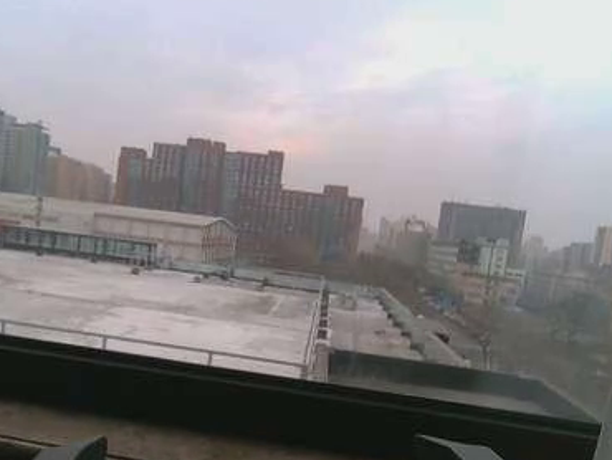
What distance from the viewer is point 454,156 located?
57.9 centimetres

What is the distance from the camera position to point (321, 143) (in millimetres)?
568

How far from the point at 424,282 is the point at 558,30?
0.231 meters

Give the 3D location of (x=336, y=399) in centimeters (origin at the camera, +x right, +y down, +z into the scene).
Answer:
(2.5, 14.4, 54.7)

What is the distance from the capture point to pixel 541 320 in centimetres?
56.6

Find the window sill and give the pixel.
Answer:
(129, 447)

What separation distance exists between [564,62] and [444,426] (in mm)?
314

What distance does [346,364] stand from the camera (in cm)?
56.1

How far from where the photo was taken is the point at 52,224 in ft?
1.932

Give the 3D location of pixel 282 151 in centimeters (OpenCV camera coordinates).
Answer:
(-2.2, -6.6, 57.2)

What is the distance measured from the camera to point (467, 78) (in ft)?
1.910

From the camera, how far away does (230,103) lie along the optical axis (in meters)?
0.582

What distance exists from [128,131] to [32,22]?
0.149 meters

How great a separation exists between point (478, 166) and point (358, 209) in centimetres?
10.9

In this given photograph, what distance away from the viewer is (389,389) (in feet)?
1.857
